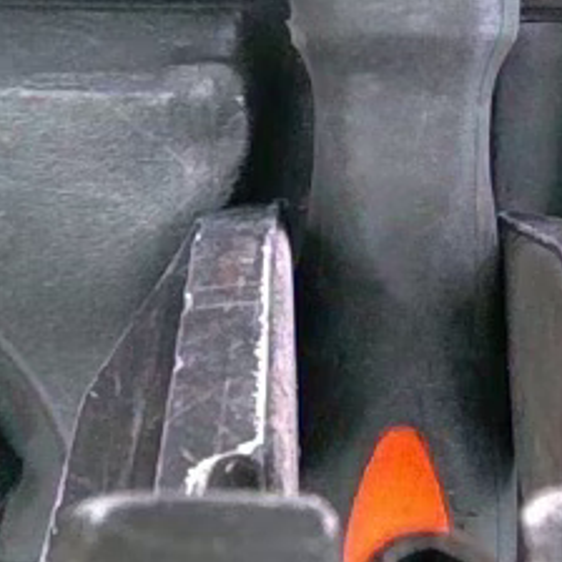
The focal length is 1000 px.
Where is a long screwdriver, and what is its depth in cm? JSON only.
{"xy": [402, 26], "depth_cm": 8.3}
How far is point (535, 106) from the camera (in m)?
0.11
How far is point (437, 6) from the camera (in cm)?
8.3
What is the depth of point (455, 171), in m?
0.09
